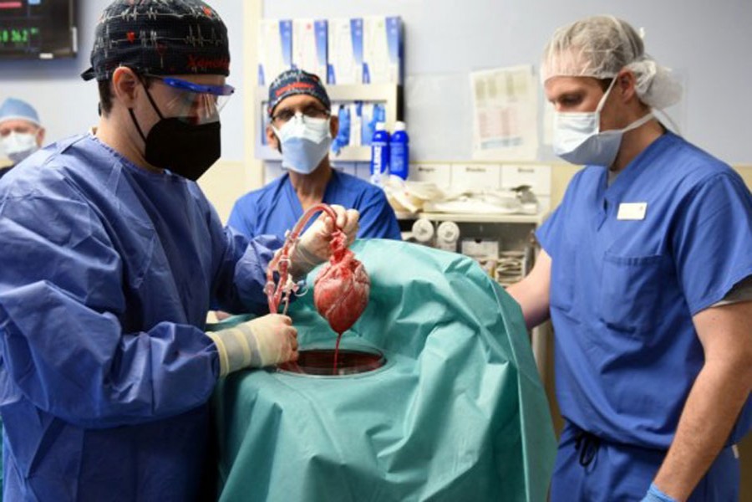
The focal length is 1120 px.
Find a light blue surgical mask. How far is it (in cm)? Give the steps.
Pixel: (589, 135)
Edges: (553, 142), (652, 117)
Span in the image = sqrt((652 - 553)^2 + (142 - 117)^2) = 102 px
Physical span: about 21.9 cm
Depth = focal length * physical span / span in the image = 1120 * 21.9 / 102 = 240.5 cm
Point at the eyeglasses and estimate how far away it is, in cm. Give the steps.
Pixel: (194, 99)
Edges: (144, 75), (226, 104)
Span in the image = sqrt((226 - 144)^2 + (104 - 75)^2) = 87 px
Physical span: about 14.9 cm
Depth = focal length * physical span / span in the image = 1120 * 14.9 / 87 = 191.8 cm
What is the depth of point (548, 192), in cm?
368.7
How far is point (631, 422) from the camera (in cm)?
227.6
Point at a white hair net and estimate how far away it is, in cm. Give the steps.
Pixel: (609, 58)
Edges: (552, 36), (681, 86)
Span in the image = sqrt((681 - 552)^2 + (86 - 36)^2) = 138 px
Physical span: about 29.6 cm
Depth = focal length * physical span / span in the image = 1120 * 29.6 / 138 = 240.2 cm
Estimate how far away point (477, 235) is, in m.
3.53
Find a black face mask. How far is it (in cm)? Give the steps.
Pixel: (180, 145)
Edges: (130, 117), (218, 157)
Span in the image = sqrt((218 - 130)^2 + (157 - 117)^2) = 97 px
Physical span: about 16.5 cm
Depth = focal length * physical span / span in the image = 1120 * 16.5 / 97 = 190.5 cm
